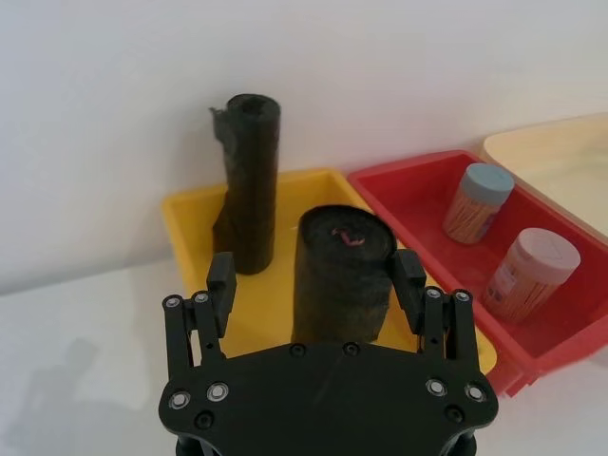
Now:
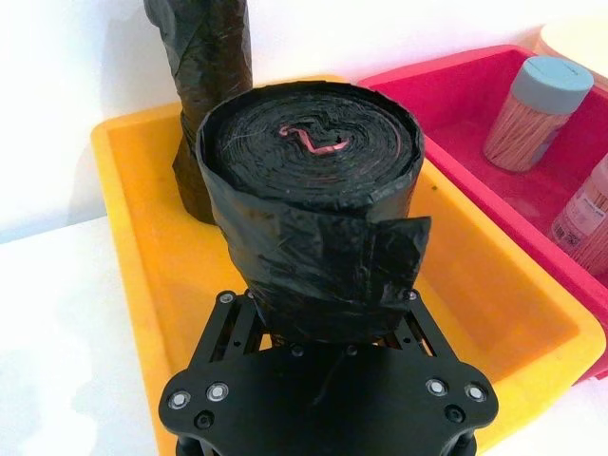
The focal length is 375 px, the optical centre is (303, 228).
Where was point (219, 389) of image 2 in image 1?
on the gripper
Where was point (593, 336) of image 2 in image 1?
[489, 356]
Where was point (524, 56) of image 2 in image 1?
[470, 160]
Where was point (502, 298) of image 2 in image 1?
hidden
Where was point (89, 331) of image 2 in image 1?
[148, 346]
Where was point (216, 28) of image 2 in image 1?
[261, 149]
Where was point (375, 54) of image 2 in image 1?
[362, 155]
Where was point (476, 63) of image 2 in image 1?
[436, 162]
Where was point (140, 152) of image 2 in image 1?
[190, 217]
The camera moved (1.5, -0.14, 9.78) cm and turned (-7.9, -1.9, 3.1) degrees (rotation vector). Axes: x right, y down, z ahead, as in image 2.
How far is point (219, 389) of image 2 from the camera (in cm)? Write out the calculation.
In image 1: it moves with the camera, so can't triangulate
Estimated depth ~ 9.8 cm
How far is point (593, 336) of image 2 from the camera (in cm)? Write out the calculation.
In image 1: (489, 356)
Lens distortion: small
With the camera's turn undone = (489, 356) rotated by (7.9, 1.9, -3.1) degrees = (503, 292)
Disparity in x = 503 - 593 = -90 px
Pixels from centre = 503 - 303 = 200 px
Depth = (focal length * move right - pixels from centre * move ahead) / disparity = (375 * 1.5 - 200 * 9.78) / (-90) = (562.5 - 1956) / (-90) = -1393.5 / (-90) = 15.5 cm
